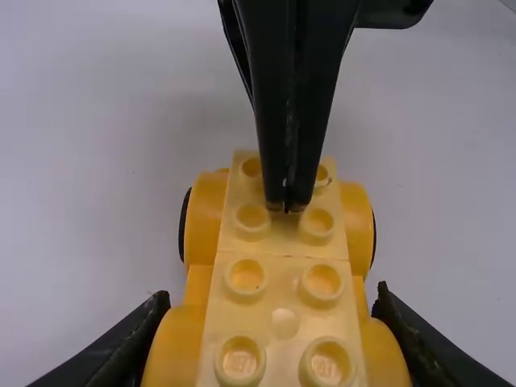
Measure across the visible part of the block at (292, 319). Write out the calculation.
Actual span ≈ 3.1 cm
Endpoints: (205, 319), (357, 319)
Span in the image = 357 - 205 = 152 px
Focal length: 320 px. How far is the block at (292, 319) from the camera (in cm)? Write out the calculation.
Depth = focal length · actual span / span in the image = 320 · 3.1 / 152 = 6.5 cm
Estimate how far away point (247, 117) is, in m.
0.173
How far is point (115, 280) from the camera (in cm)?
10.8
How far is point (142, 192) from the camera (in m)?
0.134
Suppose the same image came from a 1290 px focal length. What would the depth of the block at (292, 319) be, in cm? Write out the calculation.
Depth = focal length · actual span / span in the image = 1290 · 3.1 / 152 = 26.3 cm
